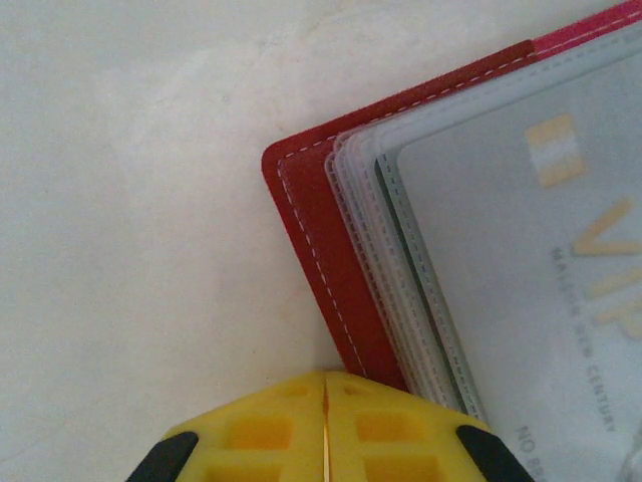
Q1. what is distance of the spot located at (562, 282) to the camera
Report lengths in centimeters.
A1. 7.3 cm

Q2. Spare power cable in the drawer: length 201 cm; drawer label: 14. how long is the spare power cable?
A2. 201 cm

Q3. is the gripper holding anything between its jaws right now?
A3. No, the jaws are closed and empty

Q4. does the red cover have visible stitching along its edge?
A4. Yes, pale stitching

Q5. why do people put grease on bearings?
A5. Grease reduces friction and wear between the moving parts.

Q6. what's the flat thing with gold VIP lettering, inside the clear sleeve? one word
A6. Card

